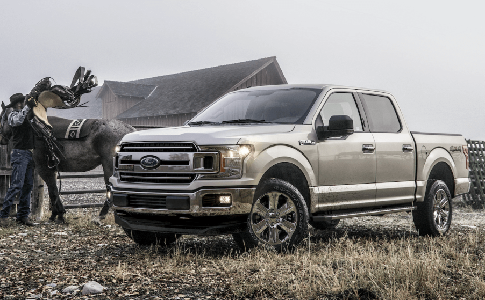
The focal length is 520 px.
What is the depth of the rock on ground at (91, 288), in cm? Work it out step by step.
Opposite edges: (82, 290), (103, 287)
Actual size ≈ 19.7 cm
Apparent size = √((103 - 82)² + (290 - 287)²) = 21 px
Depth = focal length · actual size / apparent size = 520 · 19.7 / 21 = 487.8 cm
